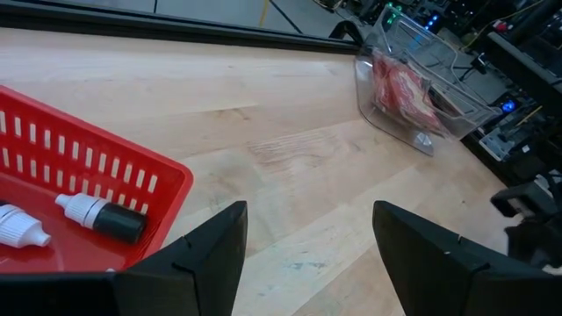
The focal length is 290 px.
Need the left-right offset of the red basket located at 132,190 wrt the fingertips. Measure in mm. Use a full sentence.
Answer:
The TCP must translate sideways to align with the red basket located at 132,190, by 97 mm to the left.
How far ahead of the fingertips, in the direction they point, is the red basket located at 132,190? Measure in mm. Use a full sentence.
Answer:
Depth-wise, along the approach, the red basket located at 132,190 lies in front of the fingers by 49 mm.
